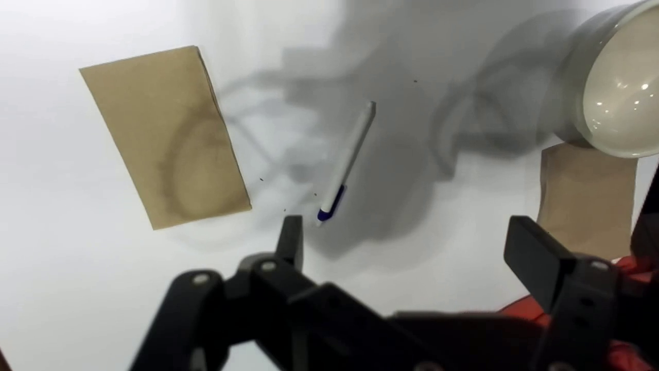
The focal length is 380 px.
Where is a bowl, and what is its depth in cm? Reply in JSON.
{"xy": [620, 71], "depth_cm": 35.3}
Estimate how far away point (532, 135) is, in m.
0.382
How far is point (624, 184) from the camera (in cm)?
41.6
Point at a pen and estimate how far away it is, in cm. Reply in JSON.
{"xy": [348, 160], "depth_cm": 38.0}
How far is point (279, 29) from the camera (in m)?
0.322
